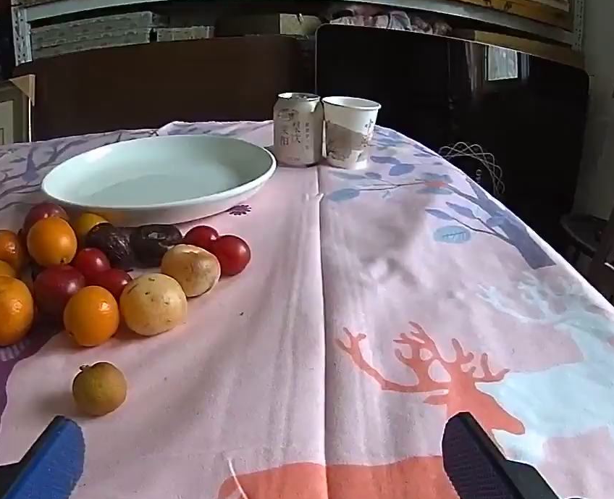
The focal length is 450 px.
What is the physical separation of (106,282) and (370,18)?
4.278 feet

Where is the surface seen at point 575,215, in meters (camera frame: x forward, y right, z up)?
(1.346, 0.935, 0.138)

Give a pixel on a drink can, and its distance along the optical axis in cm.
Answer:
(297, 127), 55.1 cm

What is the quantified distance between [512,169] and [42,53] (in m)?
1.57

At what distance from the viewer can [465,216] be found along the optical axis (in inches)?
16.89

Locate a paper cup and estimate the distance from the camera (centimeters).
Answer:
(350, 131), 54.3 centimeters

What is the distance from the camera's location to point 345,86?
1216 millimetres

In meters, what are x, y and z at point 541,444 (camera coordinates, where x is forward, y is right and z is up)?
(0.198, 0.129, -0.099)

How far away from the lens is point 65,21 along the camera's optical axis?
3.720 ft

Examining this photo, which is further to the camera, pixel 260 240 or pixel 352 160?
pixel 352 160

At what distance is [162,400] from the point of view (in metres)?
0.22

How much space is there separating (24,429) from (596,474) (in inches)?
12.08

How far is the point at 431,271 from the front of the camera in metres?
0.35

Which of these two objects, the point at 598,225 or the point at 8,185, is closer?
the point at 8,185

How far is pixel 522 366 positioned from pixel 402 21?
1345 mm

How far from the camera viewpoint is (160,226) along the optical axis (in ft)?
1.18

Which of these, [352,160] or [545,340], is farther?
[352,160]

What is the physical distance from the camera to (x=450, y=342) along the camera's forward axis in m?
0.27

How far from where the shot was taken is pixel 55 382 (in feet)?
0.72
